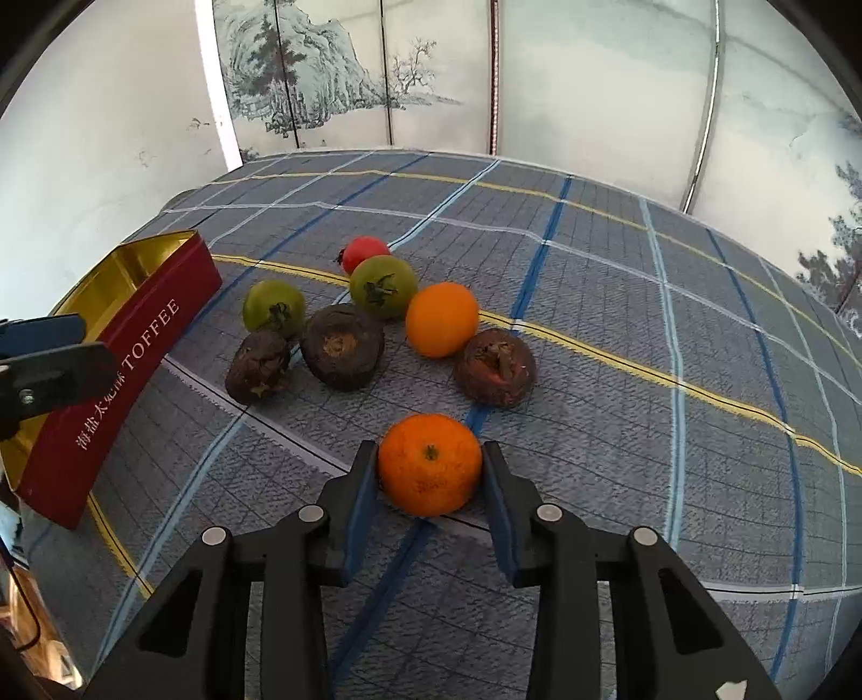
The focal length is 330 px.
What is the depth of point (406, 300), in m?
0.169
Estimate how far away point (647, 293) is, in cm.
19.8
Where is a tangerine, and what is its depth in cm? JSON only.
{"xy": [429, 464], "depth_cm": 9.9}
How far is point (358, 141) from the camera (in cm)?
102.4
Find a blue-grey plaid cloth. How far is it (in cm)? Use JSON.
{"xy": [619, 322], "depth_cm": 17.9}
